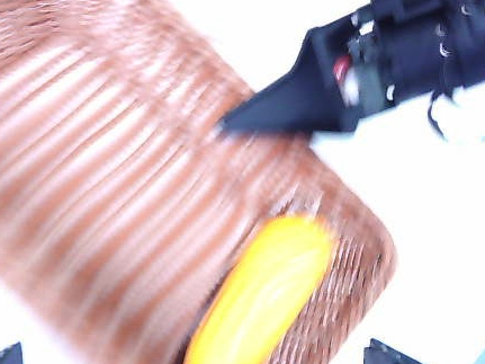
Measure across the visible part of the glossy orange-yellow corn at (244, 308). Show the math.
Actual size ≈ 4.9 cm
Edge pixels: (218, 291), (284, 335)
Size in the image = √((284 - 218)² + (335 - 291)²) = 79 px
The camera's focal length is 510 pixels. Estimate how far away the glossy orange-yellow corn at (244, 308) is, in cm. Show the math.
Depth = focal length × actual size / size in the image = 510 × 4.9 / 79 = 31.6 cm
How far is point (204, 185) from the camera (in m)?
0.358
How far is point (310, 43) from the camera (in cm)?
24.9
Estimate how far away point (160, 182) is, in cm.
35.3
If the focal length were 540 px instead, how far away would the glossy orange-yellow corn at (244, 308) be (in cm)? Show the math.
Depth = focal length × actual size / size in the image = 540 × 4.9 / 79 = 33.5 cm
